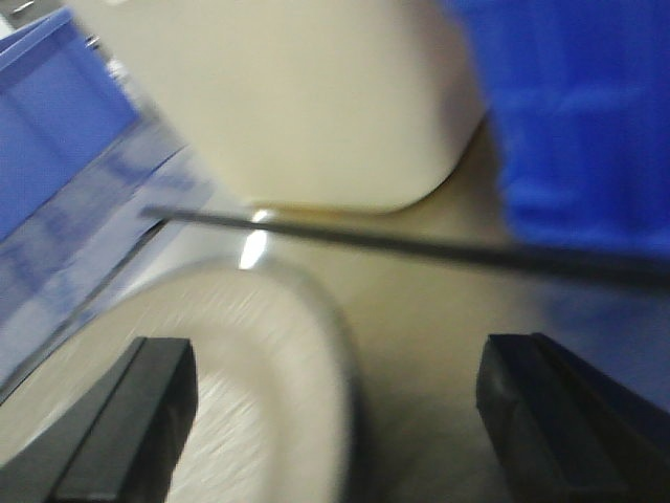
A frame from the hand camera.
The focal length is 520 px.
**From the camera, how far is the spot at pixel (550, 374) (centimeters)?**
9.6 cm.

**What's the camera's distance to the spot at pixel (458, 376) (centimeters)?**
25.1 cm.

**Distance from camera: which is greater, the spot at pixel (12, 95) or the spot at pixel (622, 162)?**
The spot at pixel (12, 95).

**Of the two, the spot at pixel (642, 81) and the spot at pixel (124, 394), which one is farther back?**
The spot at pixel (642, 81).

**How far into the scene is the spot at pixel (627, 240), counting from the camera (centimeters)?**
24.4 cm.

